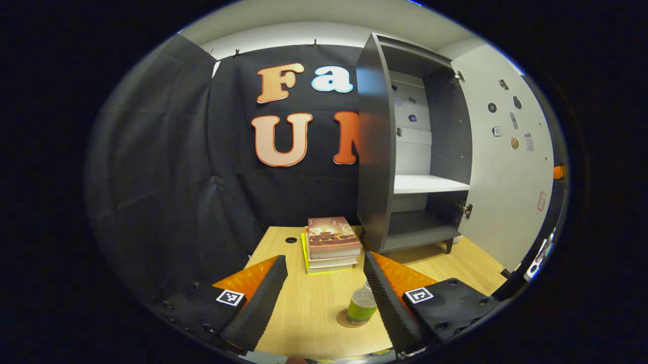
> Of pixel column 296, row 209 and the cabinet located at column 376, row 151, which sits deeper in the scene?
Pixel column 296, row 209
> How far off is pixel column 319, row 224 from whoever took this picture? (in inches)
Approximately 24.0 in
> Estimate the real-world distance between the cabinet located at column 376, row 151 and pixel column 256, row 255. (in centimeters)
Approximately 61.6 cm
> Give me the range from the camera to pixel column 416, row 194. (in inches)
Approximately 26.2 in
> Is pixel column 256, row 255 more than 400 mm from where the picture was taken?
Yes
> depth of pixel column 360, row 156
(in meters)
Approximately 0.647 m
